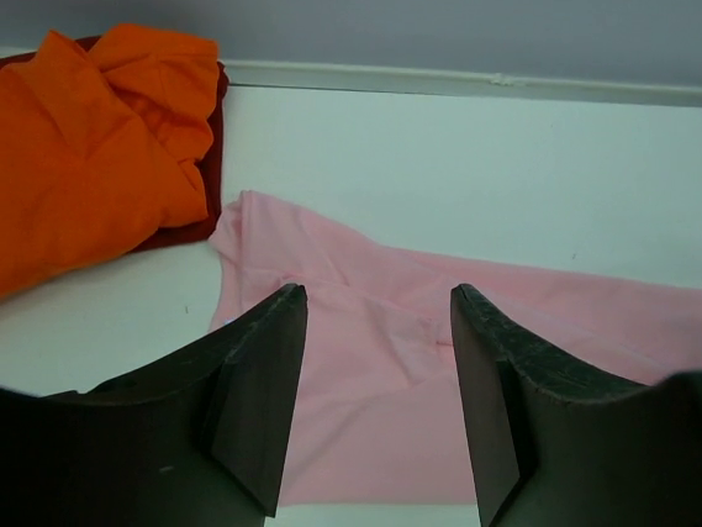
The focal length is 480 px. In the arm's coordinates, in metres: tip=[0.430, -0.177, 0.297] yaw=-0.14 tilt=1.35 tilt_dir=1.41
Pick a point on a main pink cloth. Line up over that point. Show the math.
Main pink cloth: at (376, 433)
Spot straight below the gripper: (350, 404)
Offset right in the picture ≈ 0.022 m
Offset up in the picture ≈ -0.022 m
Picture right, in the arm's axes = (cos(yaw), sin(yaw)) = (cos(-0.14), sin(-0.14)) = (0.990, -0.140)
Picture up, in the arm's axes = (-sin(yaw), cos(yaw)) = (0.140, 0.990)
Move = offset right · picture right + offset up · picture up = 0.022 · (0.990, -0.140) + (-0.022) · (0.140, 0.990) = (0.019, -0.025) m
New position = tip + move = (0.430, -0.177) + (0.019, -0.025) = (0.449, -0.202) m
Length of the move = √(0.019² + (-0.025)²) = 0.031 m
Already lined up (within 0.02 m)? 0.031 ≥ 0.02, so no
